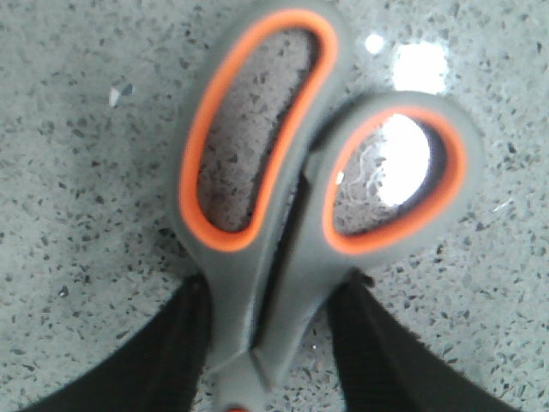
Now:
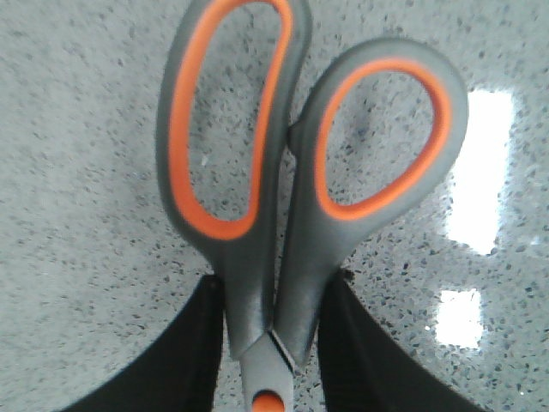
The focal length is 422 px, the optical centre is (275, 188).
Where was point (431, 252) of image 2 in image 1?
[479, 227]
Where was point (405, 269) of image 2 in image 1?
[439, 255]
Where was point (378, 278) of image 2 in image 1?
[400, 270]
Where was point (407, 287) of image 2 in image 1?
[443, 280]
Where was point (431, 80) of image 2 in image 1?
moved
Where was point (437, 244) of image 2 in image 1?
[487, 214]
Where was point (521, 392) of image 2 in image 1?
out of view
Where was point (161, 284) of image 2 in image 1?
[57, 300]
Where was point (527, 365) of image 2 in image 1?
out of view
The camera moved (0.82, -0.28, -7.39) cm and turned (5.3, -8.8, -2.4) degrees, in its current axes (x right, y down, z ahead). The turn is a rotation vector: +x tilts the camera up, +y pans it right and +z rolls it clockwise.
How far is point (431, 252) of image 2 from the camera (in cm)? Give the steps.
Same point in image 1: (479, 227)
Lens distortion: small
Without the rotation = (479, 227) rotated by (-5.3, 8.8, 2.4) degrees = (567, 283)
Shift in x = 567 − 431 = 136 px
Pixels from centre = 567 − 275 = 292 px
Depth = (focal length × move right − pixels from centre × move ahead) / shift = (422 × 0.82 − 292 × (-7.39)) / 136 = (346.04 − (-2157.88)) / 136 = 2503.92 / 136 = 18.4 cm
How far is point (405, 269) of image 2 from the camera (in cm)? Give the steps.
Same point in image 1: (439, 255)
Lens distortion: small
Without the rotation = (439, 255) rotated by (-5.3, 8.8, 2.4) degrees = (519, 312)
Shift in x = 519 − 405 = 114 px
Pixels from centre = 519 − 275 = 244 px
Depth = (focal length × move right − pixels from centre × move ahead) / shift = (422 × 0.82 − 244 × (-7.39)) / 114 = (346.04 − (-1803.16)) / 114 = 2149.2 / 114 = 18.9 cm
